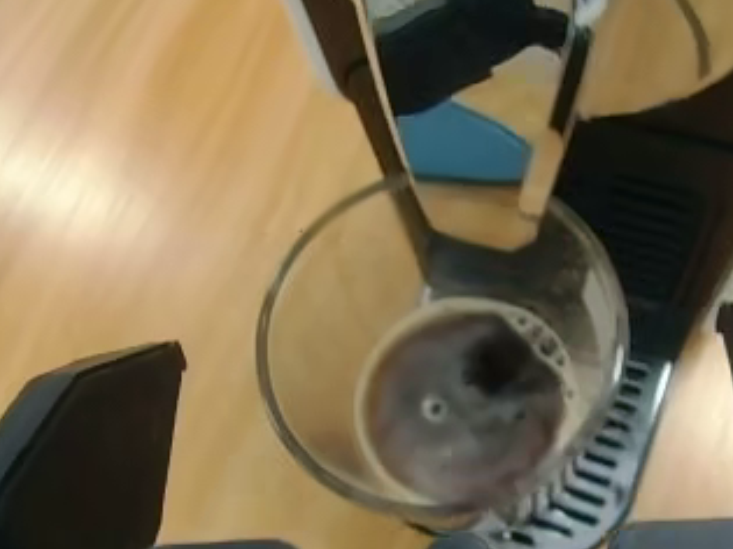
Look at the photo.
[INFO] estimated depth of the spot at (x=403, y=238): 16.0 centimetres
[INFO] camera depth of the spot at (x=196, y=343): 26.8 centimetres
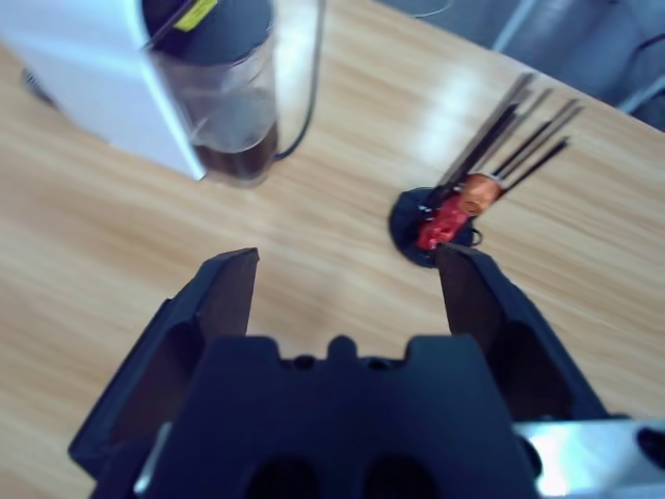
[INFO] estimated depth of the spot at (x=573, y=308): 39.3 centimetres
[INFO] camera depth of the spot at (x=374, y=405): 4.8 centimetres
